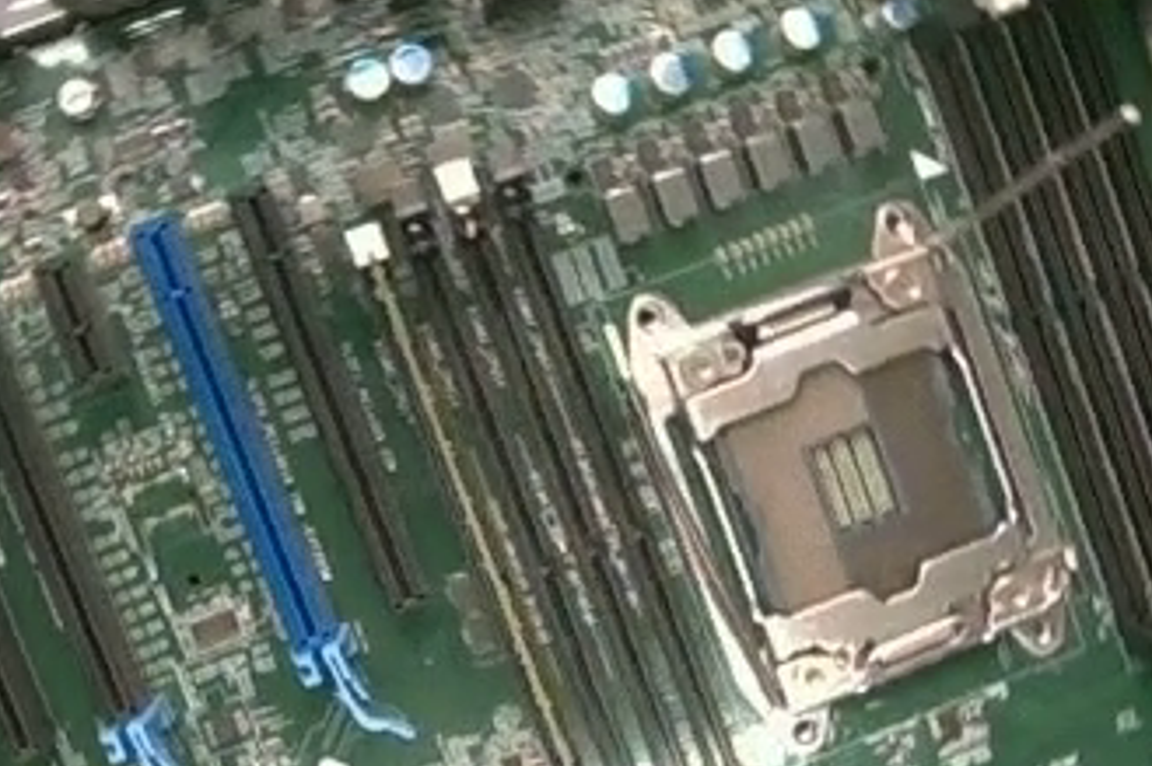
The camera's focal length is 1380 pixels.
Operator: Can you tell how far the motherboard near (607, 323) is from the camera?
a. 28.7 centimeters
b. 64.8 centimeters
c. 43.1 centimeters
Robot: a
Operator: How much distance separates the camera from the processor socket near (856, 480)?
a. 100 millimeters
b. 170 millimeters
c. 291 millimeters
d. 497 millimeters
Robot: c
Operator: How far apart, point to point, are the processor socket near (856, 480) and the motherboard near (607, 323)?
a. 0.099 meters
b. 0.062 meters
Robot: b
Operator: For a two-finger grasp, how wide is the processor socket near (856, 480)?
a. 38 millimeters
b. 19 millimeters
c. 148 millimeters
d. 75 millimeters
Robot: d
